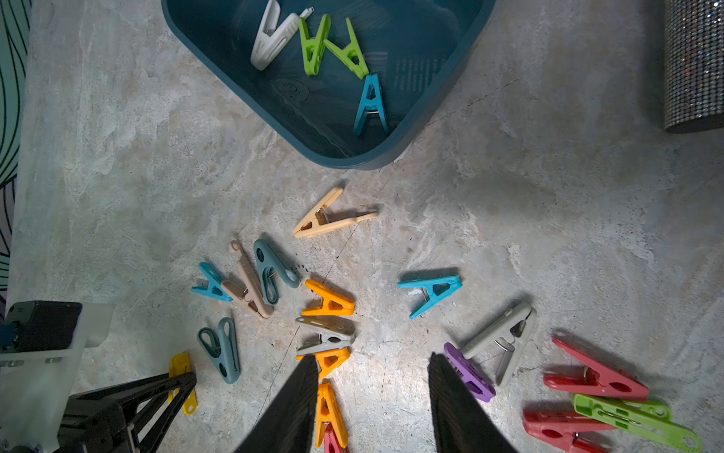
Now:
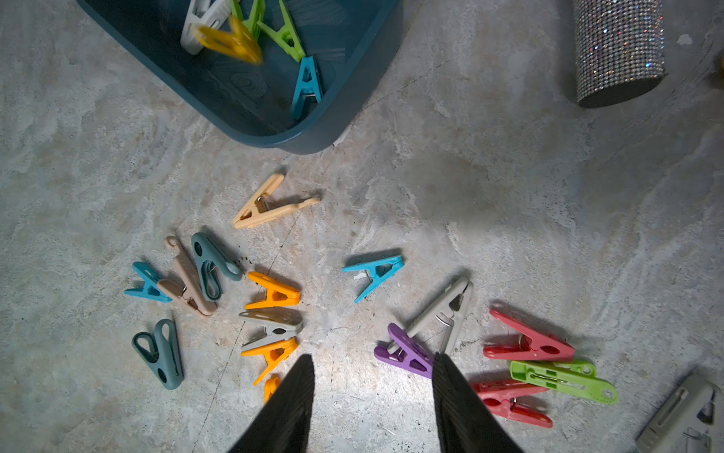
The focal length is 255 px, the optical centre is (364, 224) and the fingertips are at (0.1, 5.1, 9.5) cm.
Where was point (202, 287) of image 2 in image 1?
[263, 291]
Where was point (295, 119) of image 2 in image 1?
[357, 135]
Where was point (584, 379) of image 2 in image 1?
[659, 422]
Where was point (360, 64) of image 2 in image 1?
[437, 92]
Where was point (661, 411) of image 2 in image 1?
out of view
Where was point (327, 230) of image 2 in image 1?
[383, 244]
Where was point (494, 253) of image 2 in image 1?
[559, 280]
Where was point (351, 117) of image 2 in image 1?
[414, 136]
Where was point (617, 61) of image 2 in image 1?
[720, 88]
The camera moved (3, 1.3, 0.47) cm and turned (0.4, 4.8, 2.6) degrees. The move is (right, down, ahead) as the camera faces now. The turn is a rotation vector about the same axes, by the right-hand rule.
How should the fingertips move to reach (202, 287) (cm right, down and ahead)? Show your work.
In image 1: (263, 291)
Lens distortion: small
Corrected for the turn = (263, 291) rotated by (-0.4, -4.8, -2.6) degrees = (241, 301)
Shift in x = 241 - 202 = 39 px
Pixels from centre = 241 - 364 = -123 px
Depth = (focal length · move right - pixels from centre · move ahead) / shift = (255 · 3 - (-123) · 0.47) / 39 = (765 - (-57.81)) / 39 = 822.81 / 39 = 21.1 cm
Right of the camera ≈ -13.5 cm
Down from the camera ≈ 4.9 cm
From the fingertips = (right, down, depth) - fingertips = (-13.5, 4.9, 21.1) - (0.1, 5.1, 9.5) = (-13.6, -0.2, 11.6) cm
Would the fingertips close on that exact spot? no
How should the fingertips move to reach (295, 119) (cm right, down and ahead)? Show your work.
In image 1: (357, 135)
Lens distortion: small
Corrected for the turn = (357, 135) rotated by (-0.4, -4.8, -2.6) degrees = (332, 137)
Shift in x = 332 - 295 = 37 px
Pixels from centre = 332 - 364 = -32 px
Depth = (focal length · move right - pixels from centre · move ahead) / shift = (255 · 3 - (-32) · 0.47) / 37 = (765 - (-15.04)) / 37 = 780.04 / 37 = 21.1 cm
Right of the camera ≈ -5.8 cm
Down from the camera ≈ -8.1 cm
From the fingertips = (right, down, depth) - fingertips = (-5.8, -8.1, 21.1) - (0.1, 5.1, 9.5) = (-5.9, -13.2, 11.6) cm
Would the fingertips close on that exact spot? no
